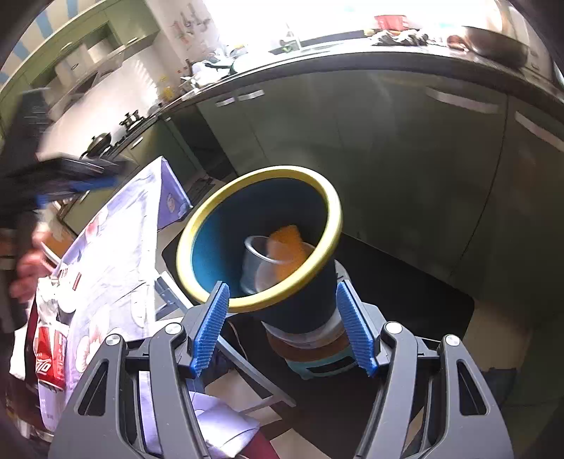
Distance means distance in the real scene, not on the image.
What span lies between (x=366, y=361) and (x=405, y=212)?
58.1cm

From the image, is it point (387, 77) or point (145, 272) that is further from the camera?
point (387, 77)

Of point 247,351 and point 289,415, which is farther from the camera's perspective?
point 247,351

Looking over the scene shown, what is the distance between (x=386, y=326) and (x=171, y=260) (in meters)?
1.529

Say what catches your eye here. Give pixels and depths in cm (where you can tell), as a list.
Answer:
- clear plastic cup (256,254)
- red soda can (51,357)
- small stool (317,360): 44.7 cm
- purple patterned cloth (116,247): 28.9 cm
- orange wrapper (287,247): 38.5 cm

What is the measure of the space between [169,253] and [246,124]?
1.104 meters

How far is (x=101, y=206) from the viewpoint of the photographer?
140.7 cm

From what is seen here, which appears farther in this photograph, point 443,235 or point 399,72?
point 443,235

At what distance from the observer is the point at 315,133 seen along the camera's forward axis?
554 millimetres

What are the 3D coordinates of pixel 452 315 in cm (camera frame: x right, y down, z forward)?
(65.4, 31.0, 58.5)

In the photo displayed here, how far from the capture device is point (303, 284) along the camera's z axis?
19.9cm

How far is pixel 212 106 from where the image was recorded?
0.798 metres

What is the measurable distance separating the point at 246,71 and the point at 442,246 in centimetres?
82.0

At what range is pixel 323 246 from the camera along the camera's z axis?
0.207 m

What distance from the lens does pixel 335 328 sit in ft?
1.312

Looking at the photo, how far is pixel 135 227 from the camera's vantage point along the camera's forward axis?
0.980 feet

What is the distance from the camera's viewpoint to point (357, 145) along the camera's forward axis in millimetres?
481

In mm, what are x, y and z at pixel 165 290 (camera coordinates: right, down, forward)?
(-250, 124, 419)
